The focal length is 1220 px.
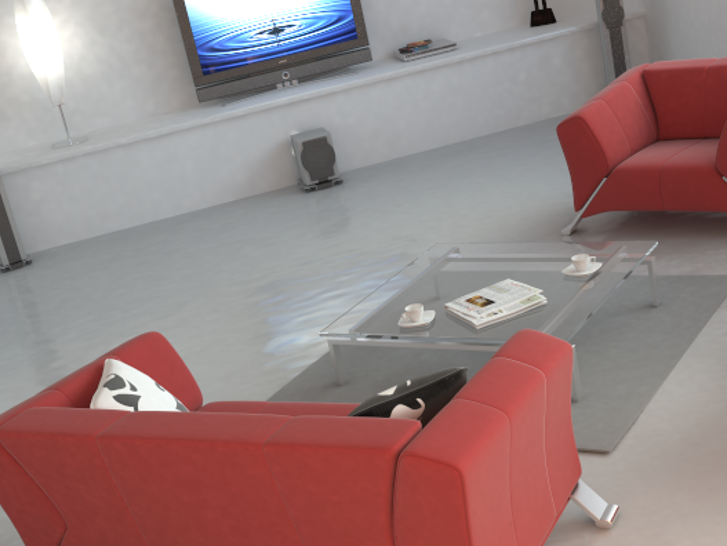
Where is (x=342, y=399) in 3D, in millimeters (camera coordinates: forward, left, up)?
(5299, 89, -548)

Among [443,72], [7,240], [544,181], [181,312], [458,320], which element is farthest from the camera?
[443,72]

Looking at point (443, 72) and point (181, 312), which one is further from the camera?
point (443, 72)

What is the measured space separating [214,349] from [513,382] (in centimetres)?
296

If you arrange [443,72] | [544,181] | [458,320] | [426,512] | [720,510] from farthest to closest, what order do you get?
[443,72] > [544,181] > [458,320] > [720,510] > [426,512]

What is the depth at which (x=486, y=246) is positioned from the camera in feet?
19.5

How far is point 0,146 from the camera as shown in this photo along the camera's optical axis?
9.18m

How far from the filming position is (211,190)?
9014 millimetres

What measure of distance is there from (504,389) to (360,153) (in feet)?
19.2

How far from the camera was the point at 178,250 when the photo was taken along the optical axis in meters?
8.11

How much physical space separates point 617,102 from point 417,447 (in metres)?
3.96

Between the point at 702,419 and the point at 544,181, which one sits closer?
the point at 702,419

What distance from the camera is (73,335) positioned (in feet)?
22.6

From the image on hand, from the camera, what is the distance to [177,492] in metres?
3.62

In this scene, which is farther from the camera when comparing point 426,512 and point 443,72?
point 443,72

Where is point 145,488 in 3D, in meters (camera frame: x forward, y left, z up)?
(3.67, 0.65, -0.65)

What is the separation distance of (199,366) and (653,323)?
2.21 metres

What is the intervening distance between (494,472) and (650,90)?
408 cm

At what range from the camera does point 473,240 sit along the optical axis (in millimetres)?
7016

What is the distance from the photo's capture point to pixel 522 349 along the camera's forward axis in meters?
3.72

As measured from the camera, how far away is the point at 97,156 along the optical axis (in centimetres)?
877

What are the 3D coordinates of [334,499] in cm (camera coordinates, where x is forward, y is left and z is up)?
(335, 8, -62)

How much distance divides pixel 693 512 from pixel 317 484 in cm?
134
